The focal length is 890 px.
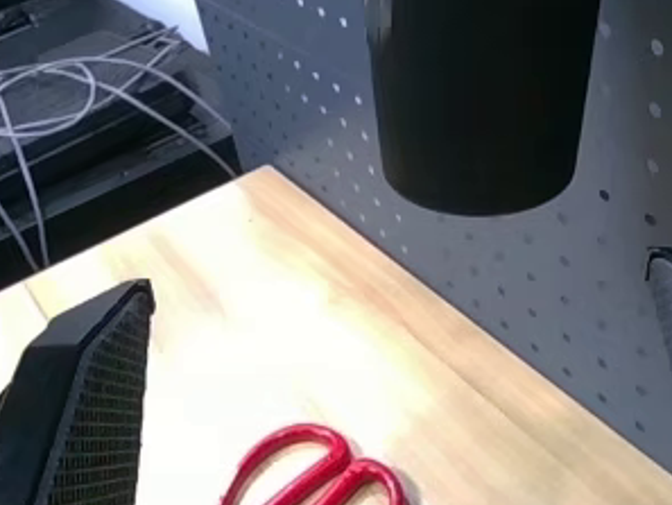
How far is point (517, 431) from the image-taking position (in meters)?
0.428

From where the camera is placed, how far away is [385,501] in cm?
40.9

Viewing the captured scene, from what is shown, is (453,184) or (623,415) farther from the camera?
(623,415)

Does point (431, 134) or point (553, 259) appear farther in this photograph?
point (553, 259)

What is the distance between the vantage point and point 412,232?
1.656 ft

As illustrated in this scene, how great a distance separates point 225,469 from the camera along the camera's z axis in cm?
43.7

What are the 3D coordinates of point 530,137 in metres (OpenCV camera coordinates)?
(0.051, -0.030, 0.231)

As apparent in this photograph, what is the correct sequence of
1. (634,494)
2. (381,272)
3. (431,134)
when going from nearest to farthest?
(431,134)
(634,494)
(381,272)

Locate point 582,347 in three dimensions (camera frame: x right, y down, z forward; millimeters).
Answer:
(114, 44, 409)

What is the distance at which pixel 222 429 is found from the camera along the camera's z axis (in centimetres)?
46.0

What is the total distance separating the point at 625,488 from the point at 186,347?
0.251 meters

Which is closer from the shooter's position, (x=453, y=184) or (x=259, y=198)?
(x=453, y=184)

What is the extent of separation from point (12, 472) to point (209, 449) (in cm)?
37.4

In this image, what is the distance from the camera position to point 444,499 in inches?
15.90

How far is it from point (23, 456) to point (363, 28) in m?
0.382

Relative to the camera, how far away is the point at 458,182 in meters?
0.239

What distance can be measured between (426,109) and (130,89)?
69.8 cm

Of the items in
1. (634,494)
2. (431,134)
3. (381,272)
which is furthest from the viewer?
(381,272)

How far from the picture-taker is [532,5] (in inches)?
8.25

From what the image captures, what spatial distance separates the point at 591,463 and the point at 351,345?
0.477ft

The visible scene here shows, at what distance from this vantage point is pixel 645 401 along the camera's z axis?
1.262 feet

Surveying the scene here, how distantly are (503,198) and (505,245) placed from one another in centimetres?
18.7

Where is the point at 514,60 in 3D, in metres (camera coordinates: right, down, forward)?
(0.044, -0.047, 0.217)
